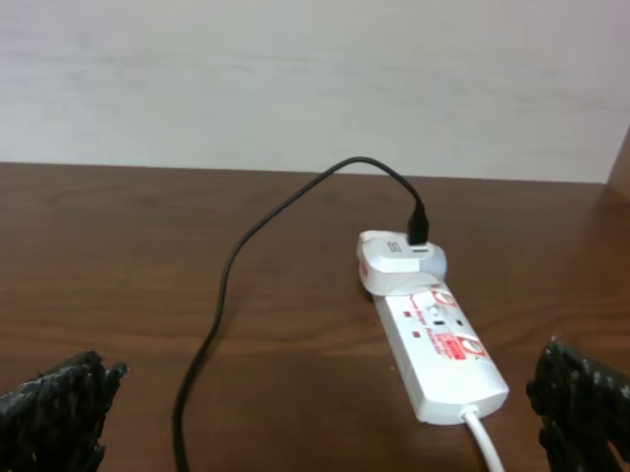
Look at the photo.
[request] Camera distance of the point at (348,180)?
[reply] 61.8 centimetres.
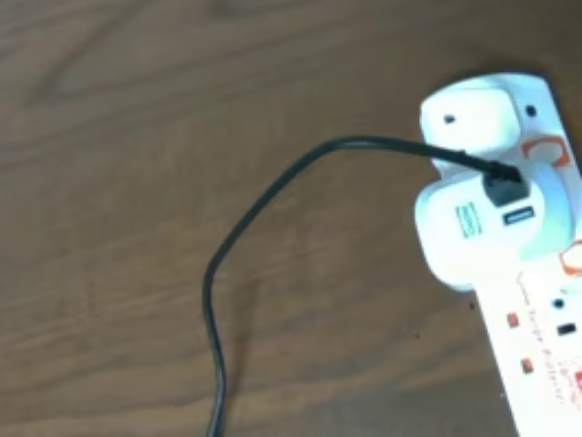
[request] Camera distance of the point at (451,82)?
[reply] 39.9 centimetres.
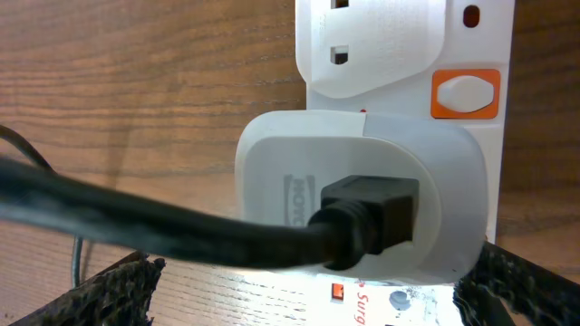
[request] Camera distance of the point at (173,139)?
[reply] 16.6 centimetres.
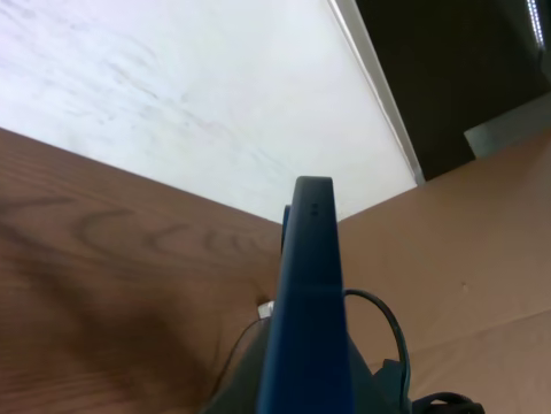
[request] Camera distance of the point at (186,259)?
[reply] 59.9 centimetres.
